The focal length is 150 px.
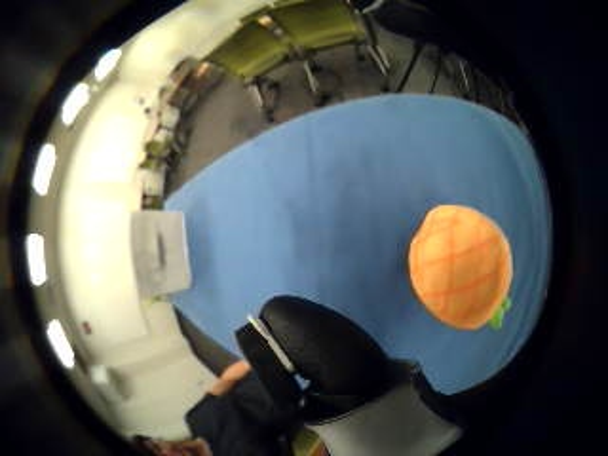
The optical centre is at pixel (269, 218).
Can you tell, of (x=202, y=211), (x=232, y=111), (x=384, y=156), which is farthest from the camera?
(x=232, y=111)

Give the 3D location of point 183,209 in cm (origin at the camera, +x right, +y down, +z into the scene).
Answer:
(-27.2, -2.6, 42.0)

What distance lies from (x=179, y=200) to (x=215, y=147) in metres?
1.60

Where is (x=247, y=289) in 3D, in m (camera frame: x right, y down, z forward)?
(-0.039, 0.125, 0.240)

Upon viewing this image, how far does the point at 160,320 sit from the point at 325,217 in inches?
152.02

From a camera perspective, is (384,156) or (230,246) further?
(230,246)

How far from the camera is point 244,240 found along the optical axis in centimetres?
24.9

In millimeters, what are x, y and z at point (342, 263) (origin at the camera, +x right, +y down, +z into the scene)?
(84, 52, 156)

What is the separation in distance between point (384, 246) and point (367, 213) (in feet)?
0.13

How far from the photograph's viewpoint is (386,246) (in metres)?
0.13

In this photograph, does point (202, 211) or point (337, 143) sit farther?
point (202, 211)

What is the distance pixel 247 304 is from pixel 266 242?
126mm

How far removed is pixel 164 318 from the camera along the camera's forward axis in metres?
2.32

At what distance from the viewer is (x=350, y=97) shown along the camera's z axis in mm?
768

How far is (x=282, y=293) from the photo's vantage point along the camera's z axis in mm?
200

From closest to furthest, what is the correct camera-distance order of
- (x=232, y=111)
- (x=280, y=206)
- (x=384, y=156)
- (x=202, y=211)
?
(x=384, y=156)
(x=280, y=206)
(x=202, y=211)
(x=232, y=111)

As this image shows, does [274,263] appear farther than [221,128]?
No

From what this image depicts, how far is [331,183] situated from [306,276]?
122 mm

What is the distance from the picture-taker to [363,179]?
0.14 metres

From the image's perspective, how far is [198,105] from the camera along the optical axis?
2.35 m

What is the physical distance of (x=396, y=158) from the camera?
0.400ft

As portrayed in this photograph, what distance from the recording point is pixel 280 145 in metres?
0.21

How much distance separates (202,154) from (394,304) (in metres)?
2.36
